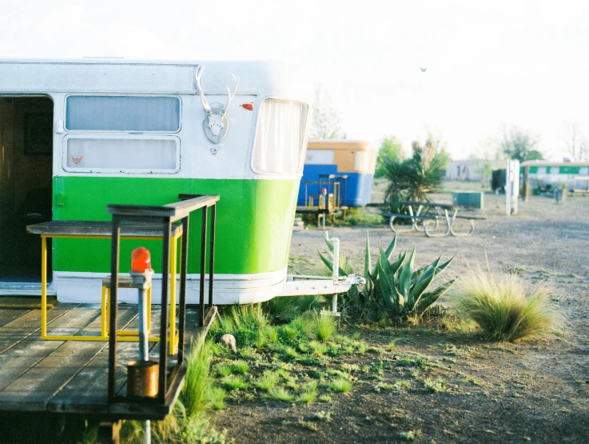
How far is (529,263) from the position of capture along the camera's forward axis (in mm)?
10734

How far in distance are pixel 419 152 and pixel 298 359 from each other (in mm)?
15236

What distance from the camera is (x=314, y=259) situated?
1072 centimetres

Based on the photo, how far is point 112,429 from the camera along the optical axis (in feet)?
10.0

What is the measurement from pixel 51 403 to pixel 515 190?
68.1 ft

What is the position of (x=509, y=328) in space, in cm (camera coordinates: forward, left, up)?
(591, -207, -102)

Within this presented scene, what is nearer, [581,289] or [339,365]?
[339,365]

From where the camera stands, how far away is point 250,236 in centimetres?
526

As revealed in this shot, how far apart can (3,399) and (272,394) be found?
181 cm

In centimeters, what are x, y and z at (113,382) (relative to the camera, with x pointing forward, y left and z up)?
(296, 87, -77)

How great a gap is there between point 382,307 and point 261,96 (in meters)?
2.68

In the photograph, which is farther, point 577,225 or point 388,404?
point 577,225

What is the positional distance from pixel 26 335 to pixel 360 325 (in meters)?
3.28

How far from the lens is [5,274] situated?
5.99 meters

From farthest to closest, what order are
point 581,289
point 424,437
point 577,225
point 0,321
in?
1. point 577,225
2. point 581,289
3. point 0,321
4. point 424,437

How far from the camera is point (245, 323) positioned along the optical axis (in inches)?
223

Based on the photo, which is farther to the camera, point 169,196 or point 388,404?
point 169,196

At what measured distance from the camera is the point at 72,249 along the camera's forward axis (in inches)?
205

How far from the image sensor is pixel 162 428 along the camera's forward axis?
3531 mm

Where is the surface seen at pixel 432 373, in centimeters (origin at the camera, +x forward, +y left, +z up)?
(490, -110, -121)

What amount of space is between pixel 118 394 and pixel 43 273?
1.28m

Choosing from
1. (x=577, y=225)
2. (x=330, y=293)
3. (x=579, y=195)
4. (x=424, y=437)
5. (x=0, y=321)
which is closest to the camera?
(x=424, y=437)

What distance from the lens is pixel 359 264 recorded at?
32.3ft
